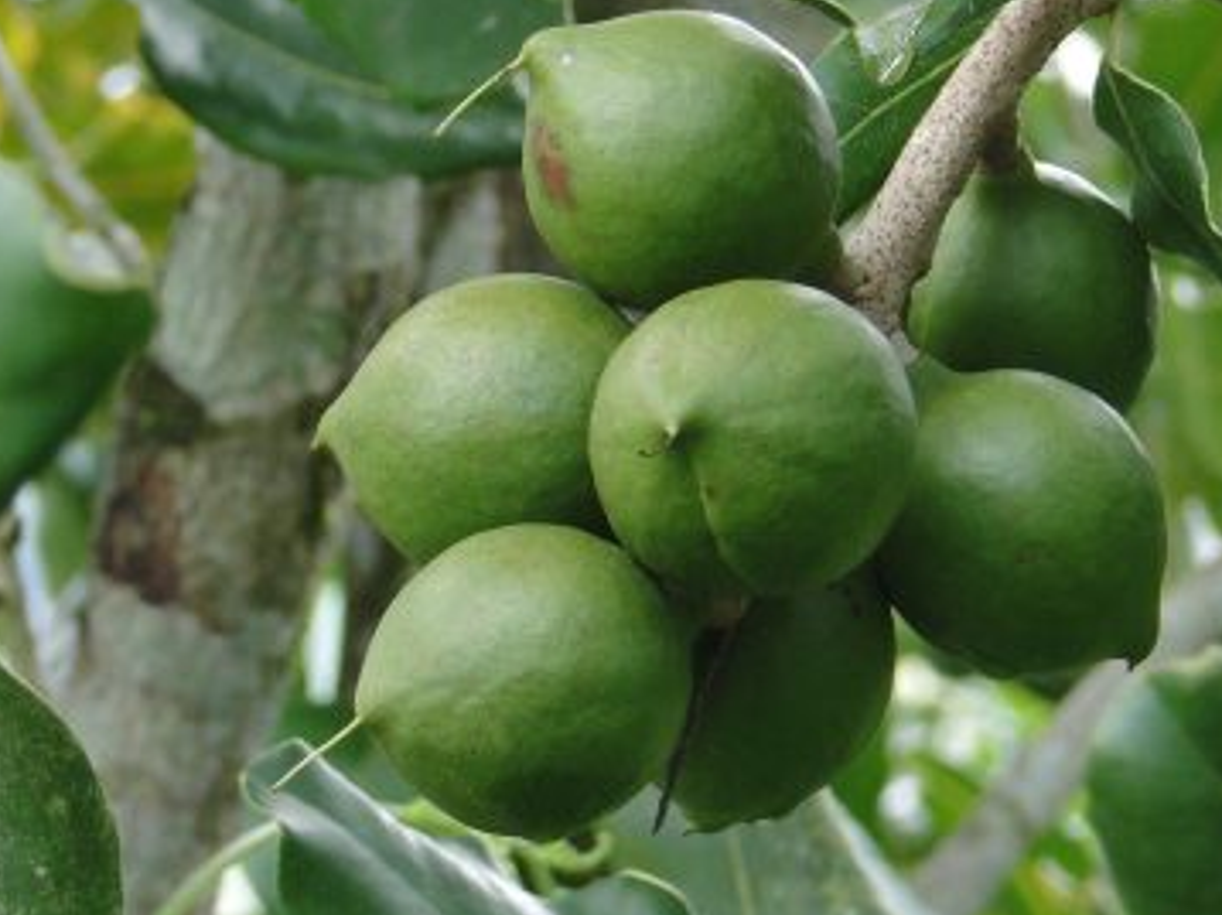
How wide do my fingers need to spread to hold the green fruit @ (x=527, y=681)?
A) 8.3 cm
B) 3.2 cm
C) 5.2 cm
B)
